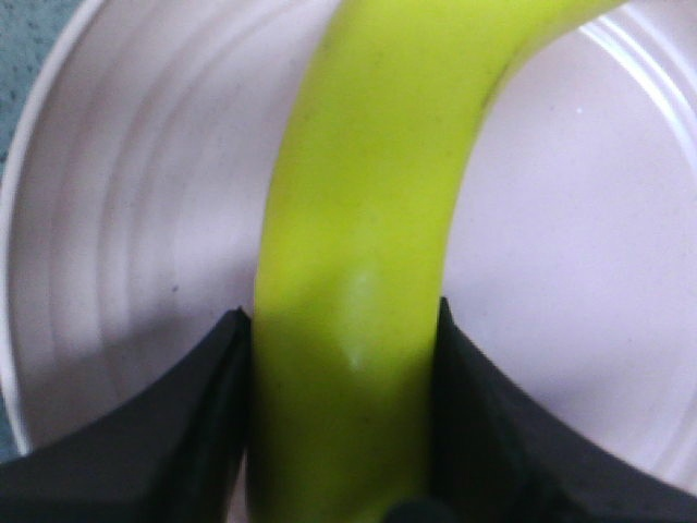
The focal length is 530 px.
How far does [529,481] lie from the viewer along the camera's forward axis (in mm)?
69

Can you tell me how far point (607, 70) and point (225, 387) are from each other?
13.2 centimetres

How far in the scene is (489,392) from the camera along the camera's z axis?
8.8 cm

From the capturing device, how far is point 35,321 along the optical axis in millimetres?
109

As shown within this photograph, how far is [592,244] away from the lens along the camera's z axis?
148 millimetres

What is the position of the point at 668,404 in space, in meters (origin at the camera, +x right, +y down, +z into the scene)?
(0.085, 0.045, 0.143)

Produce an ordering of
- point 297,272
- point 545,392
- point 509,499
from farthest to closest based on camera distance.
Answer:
point 545,392
point 297,272
point 509,499

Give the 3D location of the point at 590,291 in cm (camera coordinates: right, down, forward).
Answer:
(6.6, 1.5, 14.7)

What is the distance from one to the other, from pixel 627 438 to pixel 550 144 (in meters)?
0.081

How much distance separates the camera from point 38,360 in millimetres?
108

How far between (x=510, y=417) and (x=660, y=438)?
8.7 centimetres

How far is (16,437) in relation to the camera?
0.341 feet

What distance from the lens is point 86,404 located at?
0.115 m

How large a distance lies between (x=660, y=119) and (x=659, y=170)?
0.56 inches

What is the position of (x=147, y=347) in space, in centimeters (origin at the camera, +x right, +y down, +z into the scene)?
(-4.8, 2.6, 12.7)

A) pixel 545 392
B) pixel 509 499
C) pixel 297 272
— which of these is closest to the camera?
pixel 509 499

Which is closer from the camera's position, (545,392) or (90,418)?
(90,418)

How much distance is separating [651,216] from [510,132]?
0.151ft

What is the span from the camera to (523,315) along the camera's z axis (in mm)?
144

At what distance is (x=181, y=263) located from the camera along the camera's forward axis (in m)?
0.132

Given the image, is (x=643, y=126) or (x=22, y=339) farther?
(x=643, y=126)

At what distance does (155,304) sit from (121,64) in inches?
2.19
